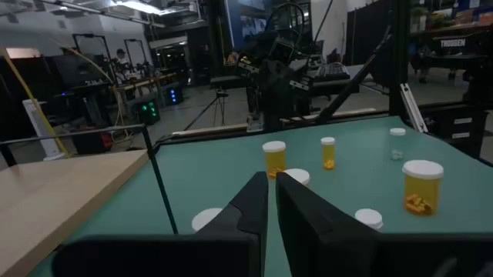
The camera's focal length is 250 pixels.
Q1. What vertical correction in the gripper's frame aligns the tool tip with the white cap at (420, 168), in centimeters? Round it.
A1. down by 9 centimeters

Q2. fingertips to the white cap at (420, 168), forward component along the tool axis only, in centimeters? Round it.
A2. ~20 centimeters

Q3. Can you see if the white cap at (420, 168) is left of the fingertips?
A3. no

